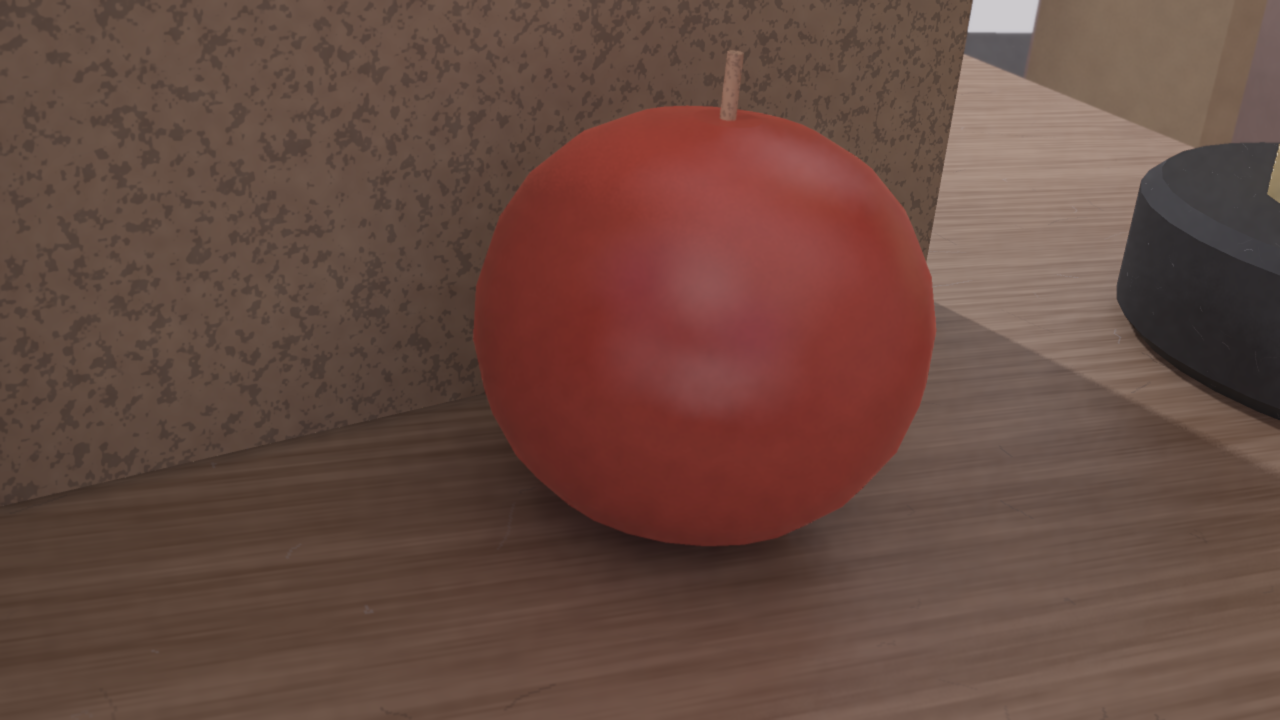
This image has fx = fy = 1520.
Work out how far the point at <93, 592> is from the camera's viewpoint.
~21.9 centimeters
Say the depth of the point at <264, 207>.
~24.7 centimeters
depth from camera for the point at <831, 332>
~21.3 centimeters
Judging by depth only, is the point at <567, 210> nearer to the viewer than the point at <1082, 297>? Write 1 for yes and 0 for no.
1
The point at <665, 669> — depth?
~21.5 centimeters
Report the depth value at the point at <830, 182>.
~22.2 centimeters
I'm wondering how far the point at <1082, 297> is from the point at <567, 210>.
~20.0 centimeters
